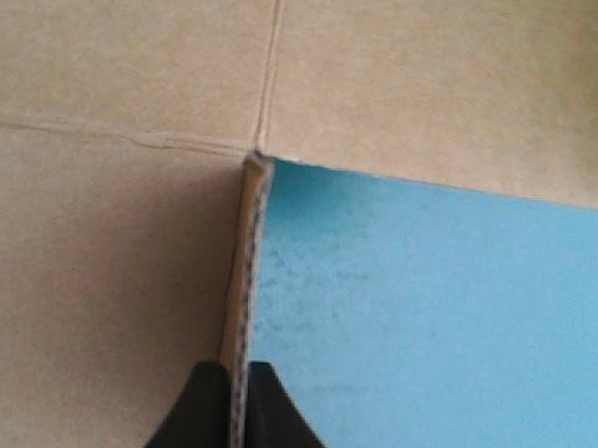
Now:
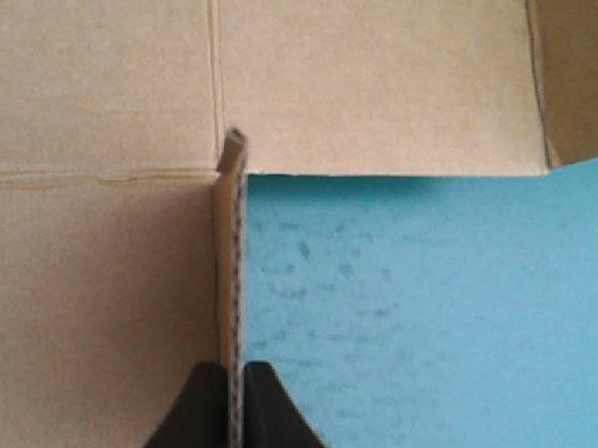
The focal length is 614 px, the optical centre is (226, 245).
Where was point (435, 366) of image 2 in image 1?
[361, 198]
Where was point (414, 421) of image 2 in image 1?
[343, 239]
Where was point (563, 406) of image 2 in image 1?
[464, 233]
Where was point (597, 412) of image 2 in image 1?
[492, 240]
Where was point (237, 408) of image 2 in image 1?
on the gripper
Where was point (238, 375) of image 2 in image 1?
on the gripper
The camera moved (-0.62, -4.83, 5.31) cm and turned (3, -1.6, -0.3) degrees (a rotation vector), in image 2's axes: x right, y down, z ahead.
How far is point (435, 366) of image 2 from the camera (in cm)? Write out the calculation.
Same point in image 1: (361, 198)
Lens distortion: small
Corrected for the turn = (361, 198) rotated by (-3, 1.6, 0.3) degrees = (379, 231)
Shift in y = 231 - 366 = -135 px
Pixels from centre = 231 - 245 = -14 px
Depth = (focal length * move down - pixels from centre * move ahead) / shift = (614 * (-4.83) - (-14) * 5.31) / (-135) = (-2965.62 - (-74.34)) / (-135) = -2891.28 / (-135) = 21.4 cm
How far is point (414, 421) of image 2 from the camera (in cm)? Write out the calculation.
Same point in image 1: (343, 239)
Lens distortion: small
Corrected for the turn = (343, 239) rotated by (-3, 1.6, 0.3) degrees = (361, 272)
Shift in y = 272 - 421 = -149 px
Pixels from centre = 272 - 245 = 27 px
Depth = (focal length * move down - pixels from centre * move ahead) / shift = (614 * (-4.83) - 27 * 5.31) / (-149) = (-2965.62 - 143.37) / (-149) = -3108.99 / (-149) = 20.9 cm
